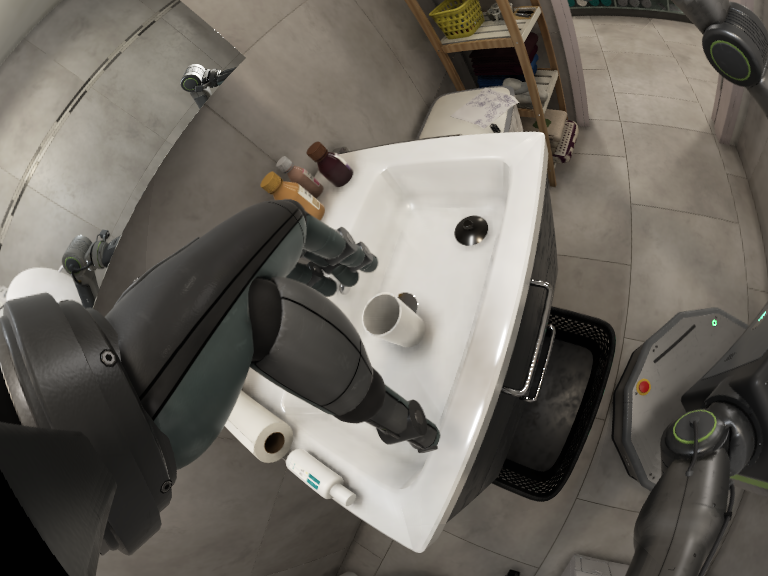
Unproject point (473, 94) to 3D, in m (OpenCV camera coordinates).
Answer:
(0.317, -0.685, 0.893)

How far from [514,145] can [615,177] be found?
3.780 ft

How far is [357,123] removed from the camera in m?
0.759

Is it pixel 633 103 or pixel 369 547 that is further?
pixel 633 103

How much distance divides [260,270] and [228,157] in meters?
0.556

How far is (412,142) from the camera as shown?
0.538 metres

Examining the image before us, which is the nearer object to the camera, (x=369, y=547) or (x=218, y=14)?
(x=218, y=14)

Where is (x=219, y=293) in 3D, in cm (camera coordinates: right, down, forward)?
(-4.2, 0.1, 7.0)

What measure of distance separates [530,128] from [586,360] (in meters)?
0.980

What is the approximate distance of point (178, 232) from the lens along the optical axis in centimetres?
45.9

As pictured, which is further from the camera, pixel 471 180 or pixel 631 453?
pixel 631 453

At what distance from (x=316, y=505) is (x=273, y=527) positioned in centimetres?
18.6

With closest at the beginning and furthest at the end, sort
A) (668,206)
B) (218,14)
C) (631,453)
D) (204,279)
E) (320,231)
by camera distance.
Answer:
(204,279) < (320,231) < (218,14) < (631,453) < (668,206)

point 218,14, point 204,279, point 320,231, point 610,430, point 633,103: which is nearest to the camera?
point 204,279

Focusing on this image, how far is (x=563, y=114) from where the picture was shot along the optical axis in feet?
3.354

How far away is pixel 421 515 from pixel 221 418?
32.6 centimetres

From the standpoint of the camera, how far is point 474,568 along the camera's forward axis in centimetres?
78.4

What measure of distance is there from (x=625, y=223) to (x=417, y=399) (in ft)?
3.988

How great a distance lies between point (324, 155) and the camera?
1.763 ft

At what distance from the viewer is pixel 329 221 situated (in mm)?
572

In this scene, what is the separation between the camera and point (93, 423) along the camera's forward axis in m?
0.030

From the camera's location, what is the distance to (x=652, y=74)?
1060mm

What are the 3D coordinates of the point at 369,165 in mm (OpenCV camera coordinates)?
(-29, -247, 579)
